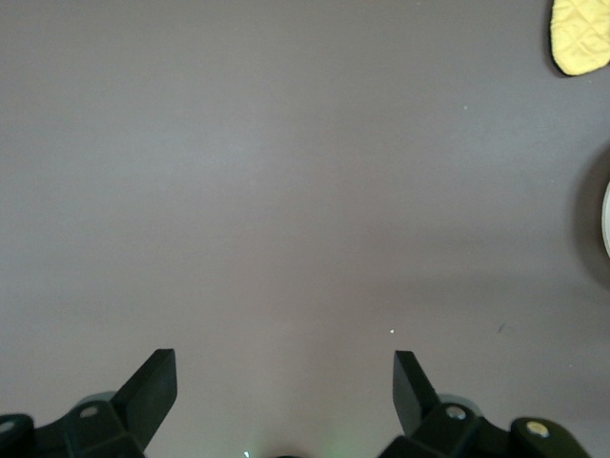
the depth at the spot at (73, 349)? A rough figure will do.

I'd say 69 centimetres.

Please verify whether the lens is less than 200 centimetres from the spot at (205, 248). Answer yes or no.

yes

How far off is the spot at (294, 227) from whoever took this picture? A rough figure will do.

It's 64 centimetres away.

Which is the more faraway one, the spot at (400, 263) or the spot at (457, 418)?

It's the spot at (400, 263).

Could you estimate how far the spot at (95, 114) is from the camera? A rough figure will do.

63 centimetres, roughly.

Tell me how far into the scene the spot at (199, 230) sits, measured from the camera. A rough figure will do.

64 centimetres or so.

